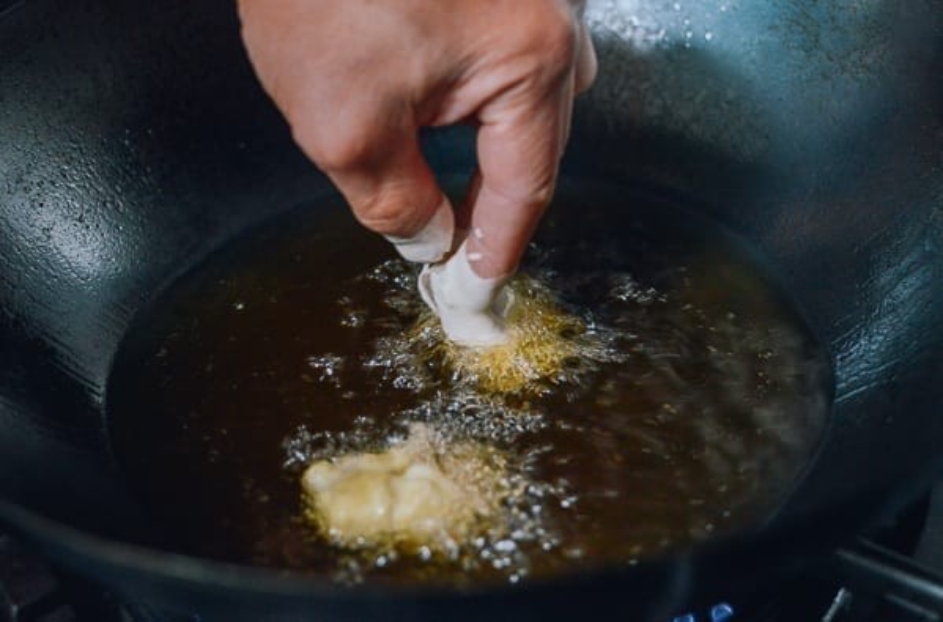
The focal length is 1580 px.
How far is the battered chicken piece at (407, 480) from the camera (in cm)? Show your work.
Endpoints: (300, 480), (512, 493)
True size ≈ 5.2 cm
Apparent size = √((512 - 300)² + (493 - 480)²) = 212 px
Depth = focal length × true size / apparent size = 1580 × 5.2 / 212 = 38.8 cm
